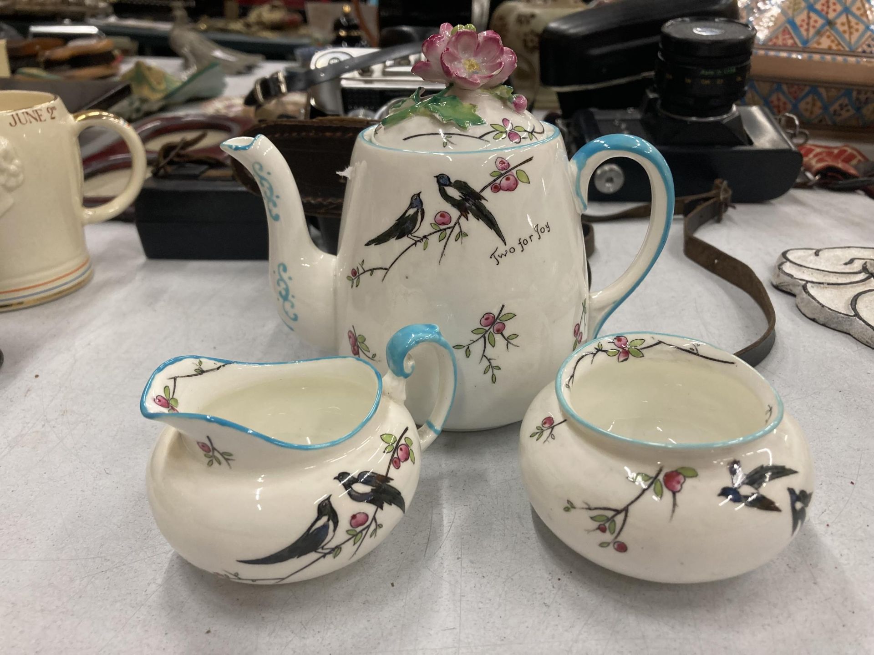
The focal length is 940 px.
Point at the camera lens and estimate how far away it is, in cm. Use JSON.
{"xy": [703, 65], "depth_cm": 57.9}
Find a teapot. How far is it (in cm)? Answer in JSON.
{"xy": [456, 233], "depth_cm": 34.1}
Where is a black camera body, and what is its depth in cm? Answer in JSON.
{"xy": [694, 153], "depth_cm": 59.1}
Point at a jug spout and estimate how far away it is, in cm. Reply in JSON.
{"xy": [291, 244], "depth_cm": 38.1}
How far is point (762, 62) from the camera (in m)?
0.707
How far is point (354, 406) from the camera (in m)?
0.352
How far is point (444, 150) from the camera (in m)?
0.339
